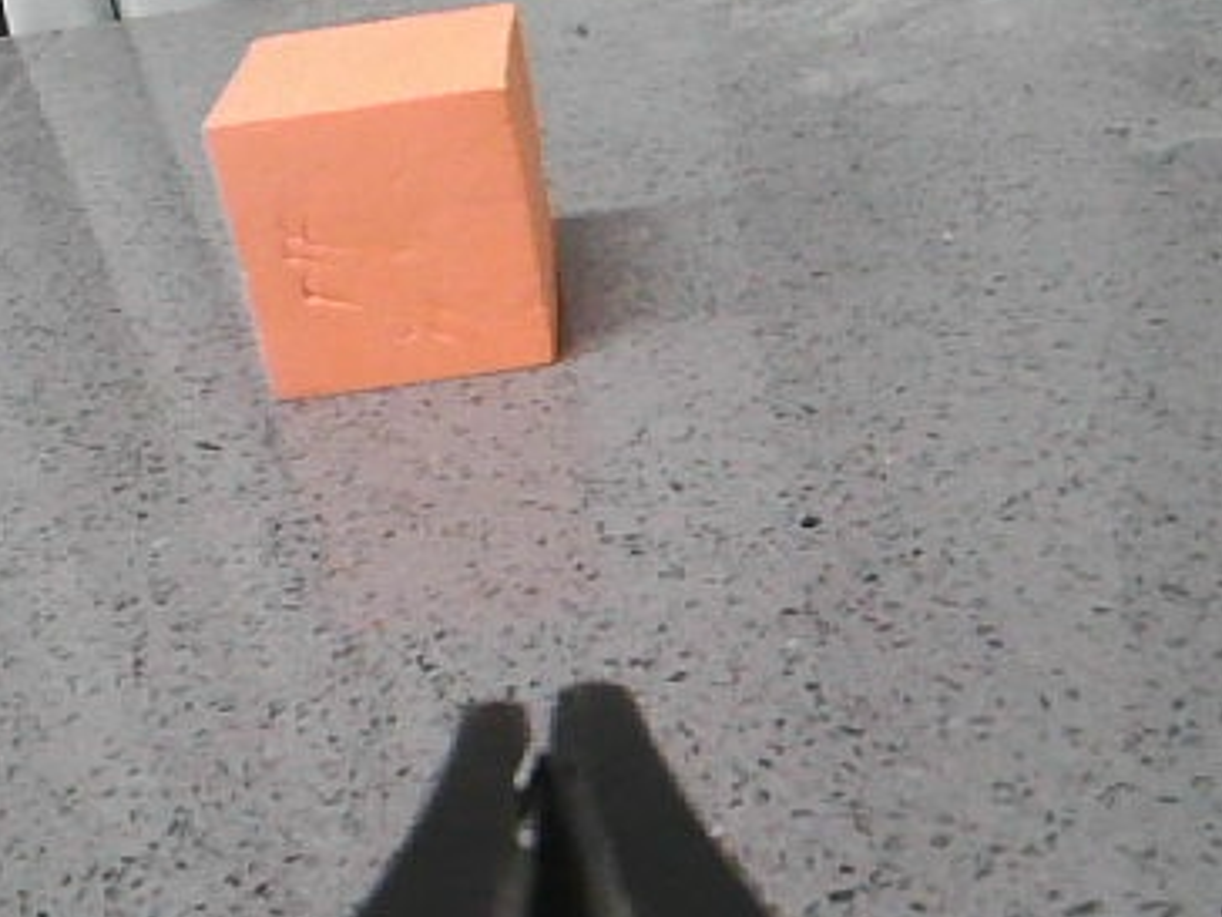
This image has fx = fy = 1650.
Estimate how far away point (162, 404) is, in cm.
35.4
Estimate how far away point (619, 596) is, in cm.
26.7
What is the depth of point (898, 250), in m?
0.363
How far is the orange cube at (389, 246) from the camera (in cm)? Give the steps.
True span: about 7.8 cm
Endpoints: (357, 25), (410, 384)
Apparent span = sqrt((410 - 357)^2 + (384 - 25)^2) = 363 px
Distance from the camera = focal length * true span / apparent span = 1650 * 7.8 / 363 = 35.5 cm
